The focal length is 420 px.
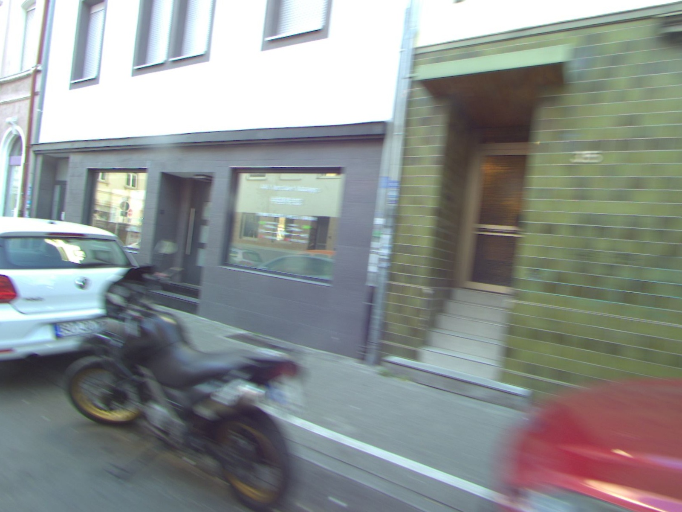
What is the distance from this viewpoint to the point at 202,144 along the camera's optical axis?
752cm

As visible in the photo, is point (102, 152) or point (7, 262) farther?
point (102, 152)

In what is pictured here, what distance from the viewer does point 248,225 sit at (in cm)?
738

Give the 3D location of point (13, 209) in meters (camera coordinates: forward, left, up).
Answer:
(12.26, 9.41, 1.29)

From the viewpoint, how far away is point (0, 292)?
362cm

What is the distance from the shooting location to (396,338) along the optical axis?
543 cm

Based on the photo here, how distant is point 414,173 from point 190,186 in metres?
5.11

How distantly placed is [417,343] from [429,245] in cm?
119

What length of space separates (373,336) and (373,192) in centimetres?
188

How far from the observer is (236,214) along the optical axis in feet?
24.5

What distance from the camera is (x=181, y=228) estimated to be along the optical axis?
342 inches

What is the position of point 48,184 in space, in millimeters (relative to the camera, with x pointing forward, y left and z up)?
(11134, 7632, 1780)

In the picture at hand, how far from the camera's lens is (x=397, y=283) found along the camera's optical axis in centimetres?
550

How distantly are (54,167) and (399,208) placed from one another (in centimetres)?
1018

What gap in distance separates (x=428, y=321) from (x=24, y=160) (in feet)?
39.5

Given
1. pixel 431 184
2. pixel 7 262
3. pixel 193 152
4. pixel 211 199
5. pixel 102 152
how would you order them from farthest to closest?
1. pixel 102 152
2. pixel 211 199
3. pixel 193 152
4. pixel 431 184
5. pixel 7 262

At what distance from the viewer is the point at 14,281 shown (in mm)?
3725

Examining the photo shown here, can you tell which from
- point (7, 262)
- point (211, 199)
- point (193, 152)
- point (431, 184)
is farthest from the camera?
point (211, 199)

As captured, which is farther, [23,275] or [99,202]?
[99,202]

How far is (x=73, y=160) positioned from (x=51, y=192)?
1.81m

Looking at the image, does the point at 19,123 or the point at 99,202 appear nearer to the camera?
the point at 99,202

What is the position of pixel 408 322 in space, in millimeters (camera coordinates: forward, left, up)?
(5339, -877, -818)

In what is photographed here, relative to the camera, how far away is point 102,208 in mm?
9643
